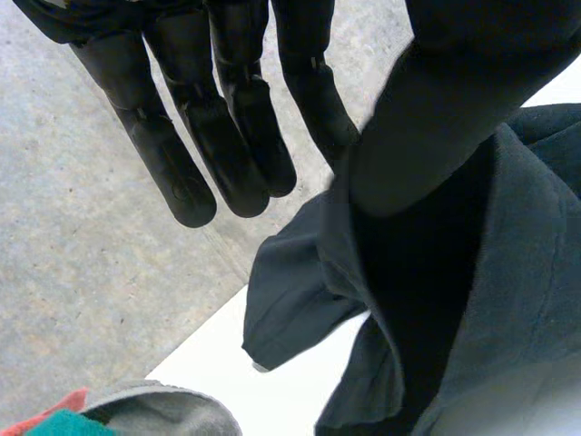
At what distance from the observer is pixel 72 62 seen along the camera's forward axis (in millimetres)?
583

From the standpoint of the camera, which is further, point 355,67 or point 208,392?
point 355,67

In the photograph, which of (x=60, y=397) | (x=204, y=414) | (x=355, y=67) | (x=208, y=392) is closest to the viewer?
(x=204, y=414)

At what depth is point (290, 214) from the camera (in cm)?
74.1

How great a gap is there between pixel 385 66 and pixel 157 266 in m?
0.710

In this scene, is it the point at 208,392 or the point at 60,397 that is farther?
the point at 60,397

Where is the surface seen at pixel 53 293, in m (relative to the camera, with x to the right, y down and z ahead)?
(-0.372, 0.114, 0.551)

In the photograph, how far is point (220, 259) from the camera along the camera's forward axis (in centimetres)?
67.1

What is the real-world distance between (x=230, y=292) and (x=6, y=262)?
0.350 meters

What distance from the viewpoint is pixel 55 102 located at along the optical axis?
1.869 feet

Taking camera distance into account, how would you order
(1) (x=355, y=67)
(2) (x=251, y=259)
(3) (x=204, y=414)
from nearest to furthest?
1. (3) (x=204, y=414)
2. (2) (x=251, y=259)
3. (1) (x=355, y=67)

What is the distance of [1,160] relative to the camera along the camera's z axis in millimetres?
533

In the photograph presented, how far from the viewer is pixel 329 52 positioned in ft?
2.665

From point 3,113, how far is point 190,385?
0.492 meters

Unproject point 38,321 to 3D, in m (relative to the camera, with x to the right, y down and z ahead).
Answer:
(-0.387, 0.153, 0.541)

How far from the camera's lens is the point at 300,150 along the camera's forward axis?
0.764m

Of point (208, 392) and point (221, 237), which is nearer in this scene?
point (208, 392)

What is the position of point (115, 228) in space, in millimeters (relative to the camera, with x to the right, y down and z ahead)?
(-295, 12, 596)

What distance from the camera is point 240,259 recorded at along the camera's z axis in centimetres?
68.9

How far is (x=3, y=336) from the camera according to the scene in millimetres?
521

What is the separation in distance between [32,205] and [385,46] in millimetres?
834

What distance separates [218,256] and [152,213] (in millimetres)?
141

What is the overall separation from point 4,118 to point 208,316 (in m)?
0.452
